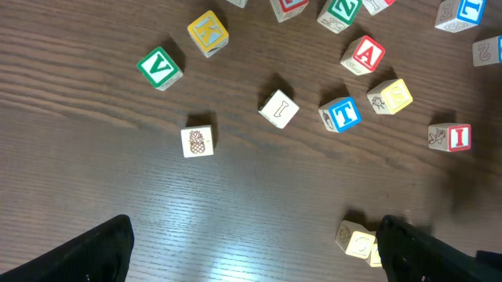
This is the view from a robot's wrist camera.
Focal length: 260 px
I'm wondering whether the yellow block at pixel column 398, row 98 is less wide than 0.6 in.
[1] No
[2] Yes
1
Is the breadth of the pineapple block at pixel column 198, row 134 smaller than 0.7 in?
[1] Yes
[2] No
2
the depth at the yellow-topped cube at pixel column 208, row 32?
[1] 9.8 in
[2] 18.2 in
1
